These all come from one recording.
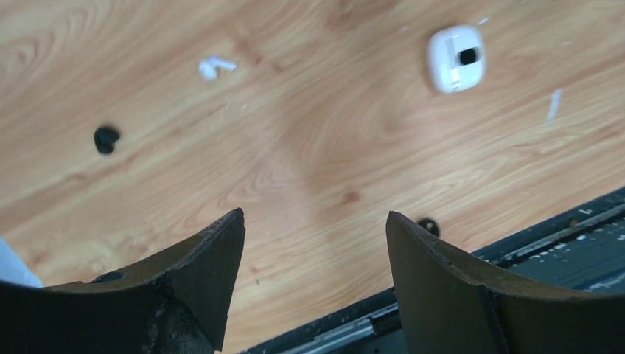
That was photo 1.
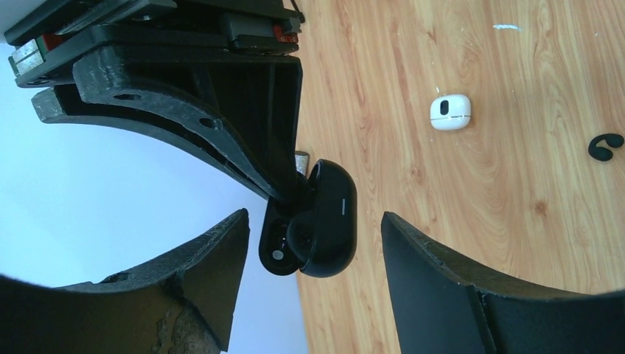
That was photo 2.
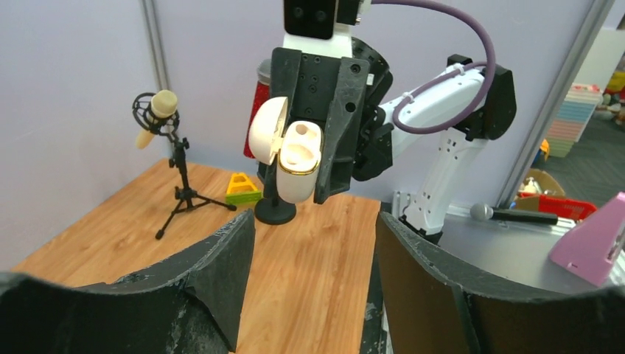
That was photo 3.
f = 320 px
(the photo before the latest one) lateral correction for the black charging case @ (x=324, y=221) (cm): 0.4 right
